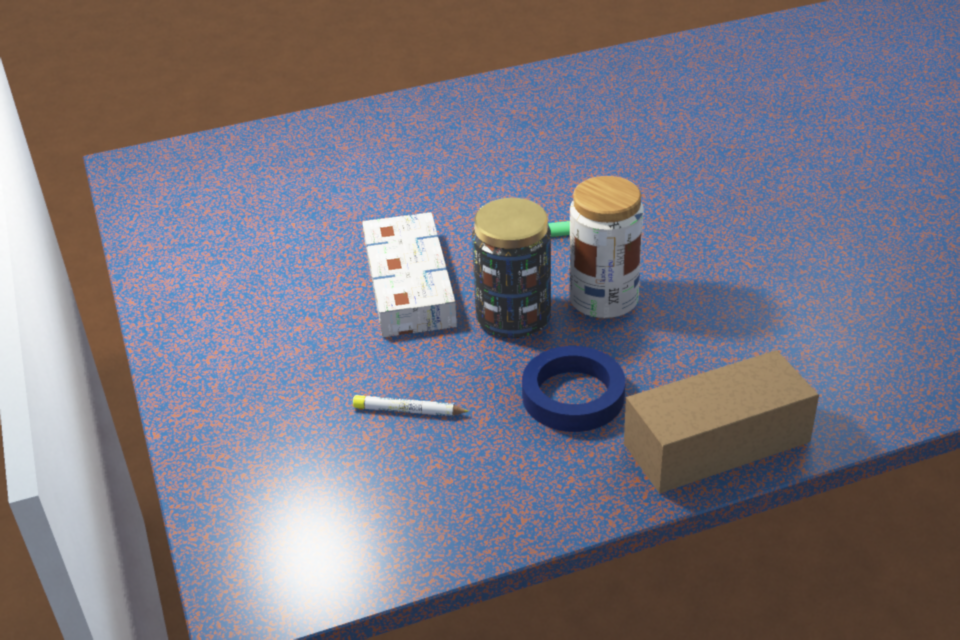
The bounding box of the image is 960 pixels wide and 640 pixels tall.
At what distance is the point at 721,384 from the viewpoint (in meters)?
1.21

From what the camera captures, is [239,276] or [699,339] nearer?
[699,339]

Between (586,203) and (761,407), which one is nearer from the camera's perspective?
(761,407)

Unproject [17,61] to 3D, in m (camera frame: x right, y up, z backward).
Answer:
(-1.343, 0.751, -3.583)

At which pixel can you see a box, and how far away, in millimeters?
(719,420), 1173 millimeters

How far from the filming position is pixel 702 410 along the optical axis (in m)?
1.18

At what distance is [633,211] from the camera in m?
1.32

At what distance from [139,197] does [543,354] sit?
2.091 ft

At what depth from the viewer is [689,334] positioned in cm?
137.4

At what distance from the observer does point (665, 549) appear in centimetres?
208.7

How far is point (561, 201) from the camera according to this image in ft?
5.21

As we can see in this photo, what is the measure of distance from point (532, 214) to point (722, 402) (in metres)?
0.29

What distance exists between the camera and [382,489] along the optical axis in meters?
1.21

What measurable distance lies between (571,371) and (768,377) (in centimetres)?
21.8

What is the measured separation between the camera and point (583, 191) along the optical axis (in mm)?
1338

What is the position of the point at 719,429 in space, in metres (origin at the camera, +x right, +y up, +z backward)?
(0.227, -0.104, -1.167)

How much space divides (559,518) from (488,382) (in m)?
0.21

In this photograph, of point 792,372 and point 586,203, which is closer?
point 792,372
